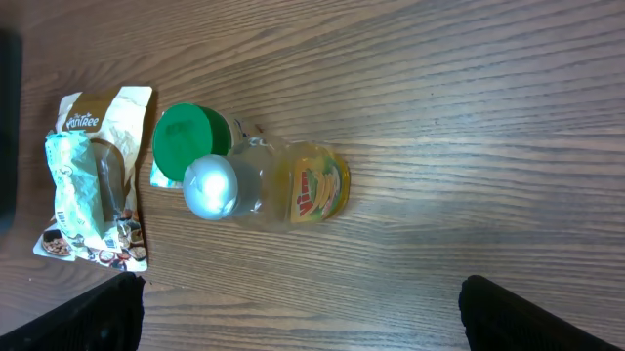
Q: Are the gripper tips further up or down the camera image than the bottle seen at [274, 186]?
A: down
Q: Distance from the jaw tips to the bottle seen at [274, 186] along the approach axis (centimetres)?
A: 8.0 cm
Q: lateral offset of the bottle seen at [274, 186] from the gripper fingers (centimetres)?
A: 1.9 cm left
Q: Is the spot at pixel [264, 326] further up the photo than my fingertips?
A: no
